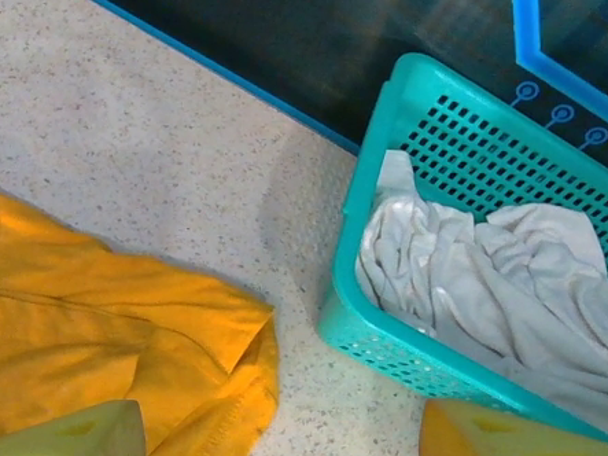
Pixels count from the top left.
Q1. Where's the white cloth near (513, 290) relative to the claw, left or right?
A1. right

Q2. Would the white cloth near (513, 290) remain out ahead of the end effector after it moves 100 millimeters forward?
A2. yes

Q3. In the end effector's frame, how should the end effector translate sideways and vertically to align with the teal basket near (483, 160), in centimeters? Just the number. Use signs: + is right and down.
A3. [18.5, 8.5]

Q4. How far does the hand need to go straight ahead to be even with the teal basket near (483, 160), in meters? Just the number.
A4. 0.390

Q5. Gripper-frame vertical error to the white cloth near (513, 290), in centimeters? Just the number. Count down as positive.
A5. 16.6

